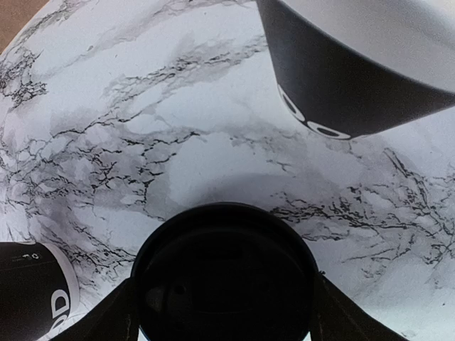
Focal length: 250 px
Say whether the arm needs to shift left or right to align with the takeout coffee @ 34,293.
Left.
